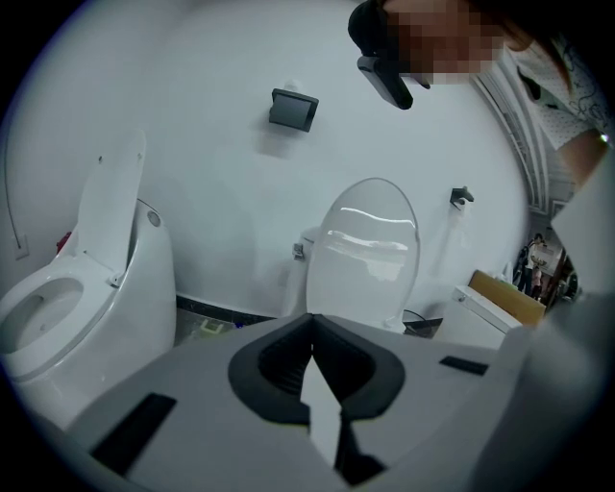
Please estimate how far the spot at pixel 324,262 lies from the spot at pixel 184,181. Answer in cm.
69.7 centimetres
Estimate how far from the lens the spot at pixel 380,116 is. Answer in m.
0.520 metres
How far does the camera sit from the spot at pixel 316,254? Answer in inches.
13.6 inches
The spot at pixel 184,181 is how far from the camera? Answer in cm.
50.3 centimetres
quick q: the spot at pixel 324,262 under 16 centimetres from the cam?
no
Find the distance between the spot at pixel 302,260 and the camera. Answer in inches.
14.4 inches
